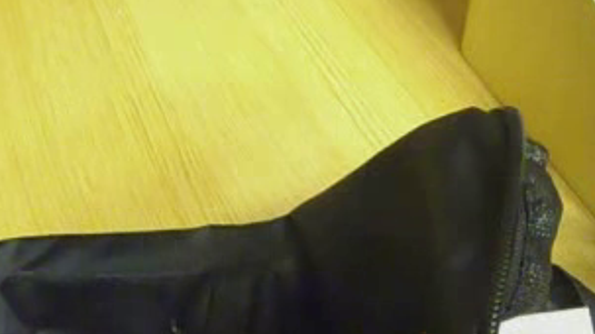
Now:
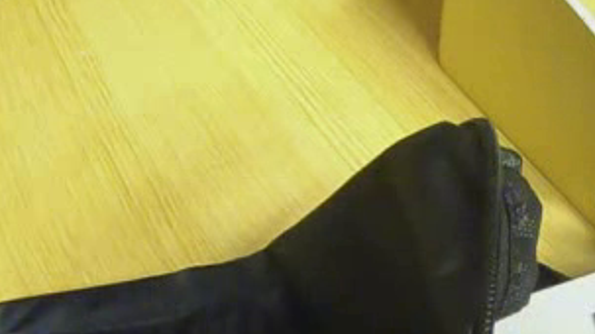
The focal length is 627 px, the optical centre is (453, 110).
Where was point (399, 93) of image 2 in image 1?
[422, 78]
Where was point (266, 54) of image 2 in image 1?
[298, 30]
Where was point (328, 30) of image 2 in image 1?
[359, 13]
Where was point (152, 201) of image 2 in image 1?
[174, 158]
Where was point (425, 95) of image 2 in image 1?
[446, 81]
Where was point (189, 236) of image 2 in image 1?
[208, 196]
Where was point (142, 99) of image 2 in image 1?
[174, 62]
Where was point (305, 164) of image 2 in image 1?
[325, 135]
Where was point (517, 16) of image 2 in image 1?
[542, 8]
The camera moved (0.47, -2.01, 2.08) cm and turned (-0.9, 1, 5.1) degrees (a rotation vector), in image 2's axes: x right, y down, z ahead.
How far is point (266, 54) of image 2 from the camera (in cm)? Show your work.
In image 1: (298, 30)
Lens distortion: too large to triangulate
Depth by eye ≈ 47.7 cm
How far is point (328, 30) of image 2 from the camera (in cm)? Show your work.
In image 1: (359, 13)
Lens distortion: too large to triangulate
Depth by eye ≈ 49.7 cm
